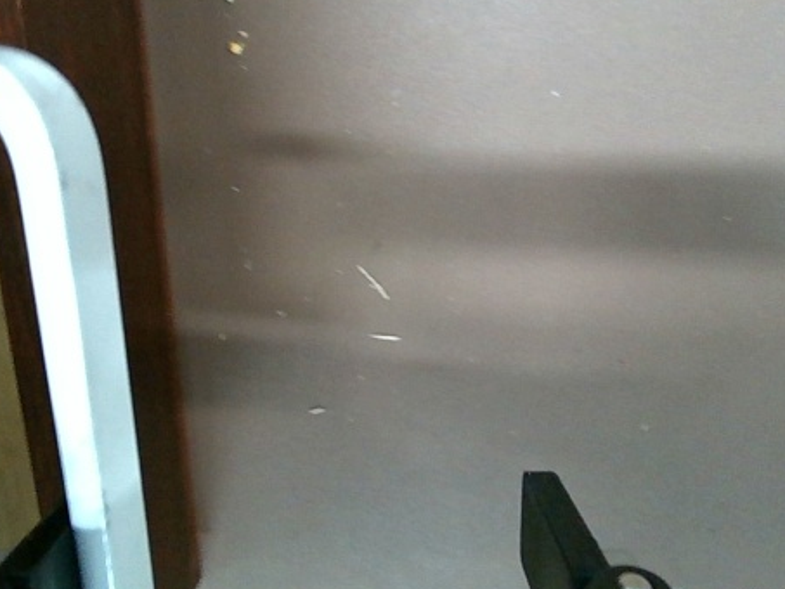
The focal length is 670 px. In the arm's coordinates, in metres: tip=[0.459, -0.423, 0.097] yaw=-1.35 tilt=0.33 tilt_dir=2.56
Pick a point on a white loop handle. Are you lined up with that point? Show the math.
White loop handle: at (68, 312)
Where the gripper would land: (404, 310)
Gap right in the image ≈ -0.030 m
Gap up in the image ≈ 0.063 m
Image right, in the arm's axes = (cos(yaw), sin(yaw)) = (cos(-1.35), sin(-1.35)) = (0.219, -0.976)
Image up, in the arm's axes = (-sin(yaw), cos(yaw)) = (0.976, 0.219)
Move = gap right × image right + gap up × image up = -0.030 × (0.219, -0.976) + 0.063 × (0.976, 0.219) = (0.055, 0.043) m
Goal = tip + move = (0.459, -0.423) + (0.055, 0.043) = (0.514, -0.380) m
Length of the move = √(0.055² + 0.043²) = 0.070 m
Lined up (within 0.02 m)? 0.070 ≥ 0.02, so no
